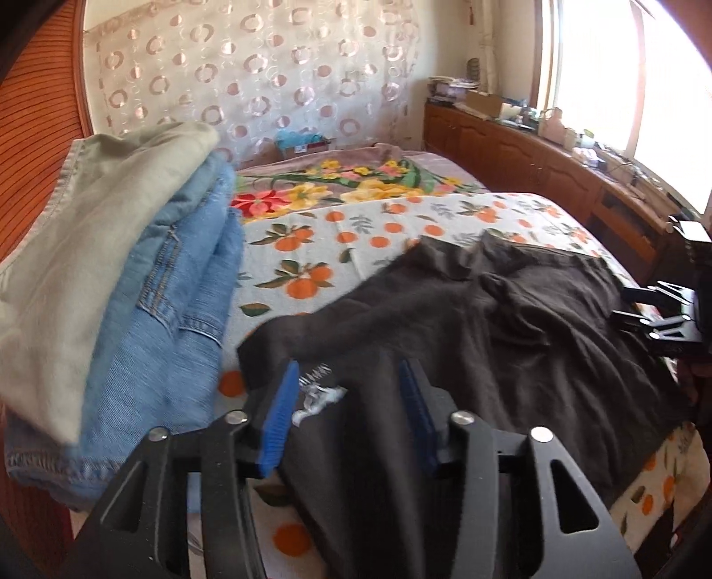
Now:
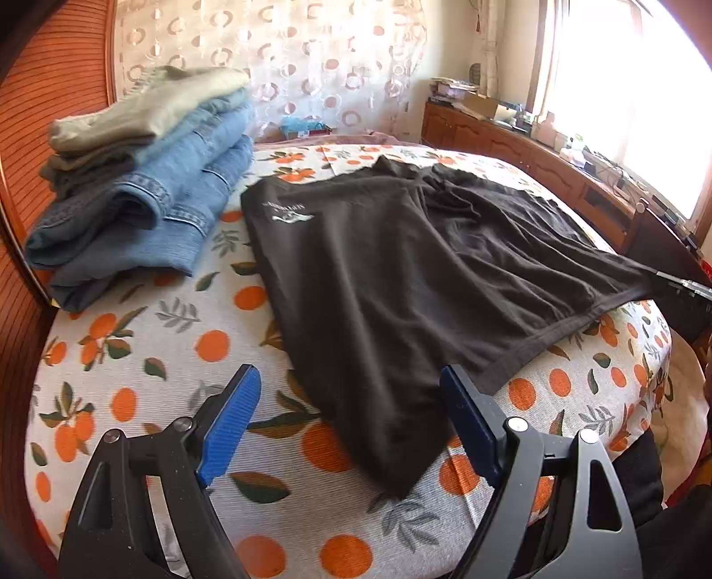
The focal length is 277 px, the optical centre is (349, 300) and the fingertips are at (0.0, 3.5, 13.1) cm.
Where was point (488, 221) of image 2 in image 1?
[557, 352]
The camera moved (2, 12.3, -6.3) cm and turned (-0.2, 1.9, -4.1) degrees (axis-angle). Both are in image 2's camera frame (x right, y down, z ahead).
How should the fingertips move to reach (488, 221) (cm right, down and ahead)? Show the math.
In image 1: (557, 352)
Lens distortion: too large to triangulate
Depth ≈ 22.6 cm
Right of the camera ≈ 12.9 cm
Down from the camera ≈ -7.3 cm
From the fingertips = (right, down, depth) - fingertips = (12.9, -7.3, 22.6) - (0.0, 3.5, 13.1) = (12.9, -10.8, 9.5) cm
Between the fingers? no
